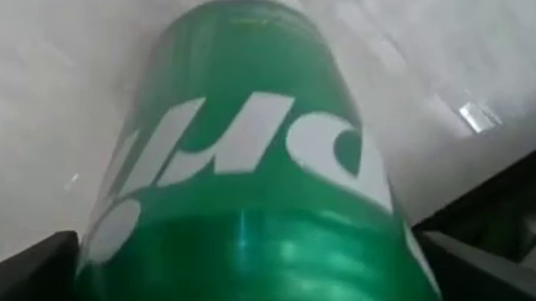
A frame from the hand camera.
How far does the camera sit from the green can near column 257, row 291, in mm? 68 mm
